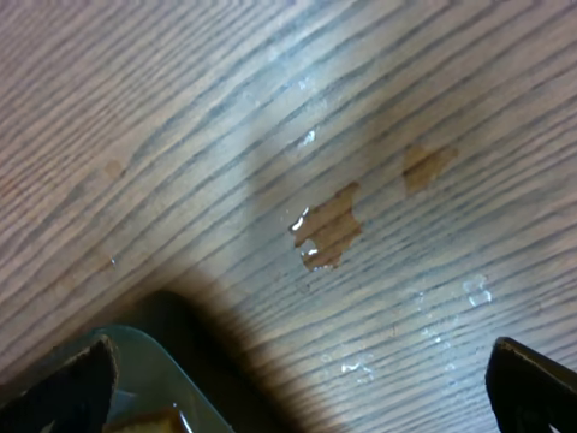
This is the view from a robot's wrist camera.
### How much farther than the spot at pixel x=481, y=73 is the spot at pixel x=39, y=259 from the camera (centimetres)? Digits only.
5.9

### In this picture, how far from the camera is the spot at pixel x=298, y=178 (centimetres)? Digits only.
18.2

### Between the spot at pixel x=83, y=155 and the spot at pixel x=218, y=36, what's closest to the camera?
spot at pixel x=218, y=36

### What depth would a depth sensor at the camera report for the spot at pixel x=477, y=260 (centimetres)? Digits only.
18.2

